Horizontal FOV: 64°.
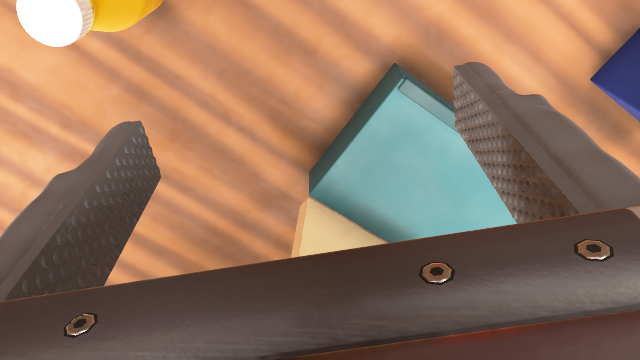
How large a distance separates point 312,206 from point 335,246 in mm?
41

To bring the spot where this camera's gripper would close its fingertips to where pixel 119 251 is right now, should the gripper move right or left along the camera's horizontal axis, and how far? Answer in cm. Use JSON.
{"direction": "left", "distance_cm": 5.2}

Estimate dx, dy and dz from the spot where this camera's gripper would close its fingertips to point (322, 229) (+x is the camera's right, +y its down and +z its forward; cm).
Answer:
(0.9, 6.2, 24.3)

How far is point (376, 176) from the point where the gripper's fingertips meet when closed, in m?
0.261

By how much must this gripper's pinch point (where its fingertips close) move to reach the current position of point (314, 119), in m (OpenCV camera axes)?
(0.002, -0.034, 0.276)

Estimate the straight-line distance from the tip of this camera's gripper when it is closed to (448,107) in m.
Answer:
0.252

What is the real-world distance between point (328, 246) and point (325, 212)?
39 millimetres

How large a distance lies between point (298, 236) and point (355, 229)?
6.6 cm

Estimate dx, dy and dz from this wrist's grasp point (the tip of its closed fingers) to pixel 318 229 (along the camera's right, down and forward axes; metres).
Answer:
(0.006, 0.061, 0.240)

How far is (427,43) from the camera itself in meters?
0.429

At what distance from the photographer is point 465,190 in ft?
1.466

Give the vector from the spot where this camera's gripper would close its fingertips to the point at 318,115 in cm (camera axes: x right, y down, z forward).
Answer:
(0.6, -3.8, 27.4)

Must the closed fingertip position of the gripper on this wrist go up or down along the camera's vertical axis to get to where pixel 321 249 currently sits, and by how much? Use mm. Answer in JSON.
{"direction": "down", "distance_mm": 76}

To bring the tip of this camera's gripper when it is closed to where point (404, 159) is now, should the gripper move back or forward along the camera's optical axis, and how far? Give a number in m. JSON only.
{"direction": "forward", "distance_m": 0.247}

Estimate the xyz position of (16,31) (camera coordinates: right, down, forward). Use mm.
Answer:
(-249, -122, 418)

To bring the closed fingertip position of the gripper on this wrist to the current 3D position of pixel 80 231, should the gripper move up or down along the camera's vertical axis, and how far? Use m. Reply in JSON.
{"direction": "down", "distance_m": 0.033}

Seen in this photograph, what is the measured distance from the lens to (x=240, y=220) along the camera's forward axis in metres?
0.511

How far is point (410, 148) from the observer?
0.426 m

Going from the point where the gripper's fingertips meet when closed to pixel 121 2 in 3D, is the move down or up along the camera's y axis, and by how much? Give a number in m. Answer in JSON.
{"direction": "up", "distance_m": 0.091}

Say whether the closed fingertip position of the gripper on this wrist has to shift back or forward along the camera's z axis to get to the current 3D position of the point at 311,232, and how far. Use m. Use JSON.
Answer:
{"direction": "forward", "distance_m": 0.232}
